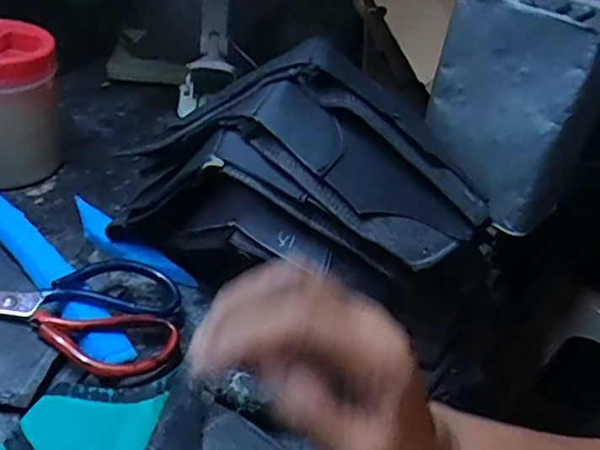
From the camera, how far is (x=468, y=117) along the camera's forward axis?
2.063ft

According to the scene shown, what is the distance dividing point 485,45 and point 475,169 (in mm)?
128

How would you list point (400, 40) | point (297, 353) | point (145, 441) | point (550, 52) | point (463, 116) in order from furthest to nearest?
1. point (400, 40)
2. point (463, 116)
3. point (550, 52)
4. point (145, 441)
5. point (297, 353)

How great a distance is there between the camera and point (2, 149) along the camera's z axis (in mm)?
581

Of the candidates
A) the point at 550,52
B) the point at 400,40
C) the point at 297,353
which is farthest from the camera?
the point at 400,40

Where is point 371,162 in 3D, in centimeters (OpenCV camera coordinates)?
(5.0, -4.4, 42.2)

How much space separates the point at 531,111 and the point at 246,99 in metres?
0.30

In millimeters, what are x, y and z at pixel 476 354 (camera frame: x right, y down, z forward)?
(294, 216, 995)

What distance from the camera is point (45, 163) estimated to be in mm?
629

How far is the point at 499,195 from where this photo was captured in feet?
2.11

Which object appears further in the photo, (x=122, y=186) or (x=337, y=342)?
(x=122, y=186)

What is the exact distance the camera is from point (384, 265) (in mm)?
409

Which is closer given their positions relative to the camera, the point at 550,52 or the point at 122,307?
the point at 122,307

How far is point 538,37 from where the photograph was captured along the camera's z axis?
53.9 cm

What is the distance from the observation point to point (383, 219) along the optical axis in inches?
16.18

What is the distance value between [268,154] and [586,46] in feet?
1.01

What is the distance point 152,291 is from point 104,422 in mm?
194

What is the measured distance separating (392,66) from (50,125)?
42.3cm

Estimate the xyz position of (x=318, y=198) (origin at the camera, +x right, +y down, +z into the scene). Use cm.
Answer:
(1.2, -1.8, 40.4)

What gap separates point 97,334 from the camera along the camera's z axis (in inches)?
17.58

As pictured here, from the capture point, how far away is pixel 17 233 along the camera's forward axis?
50.9 centimetres

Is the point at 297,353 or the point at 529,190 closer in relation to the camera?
the point at 297,353

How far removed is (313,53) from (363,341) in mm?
277
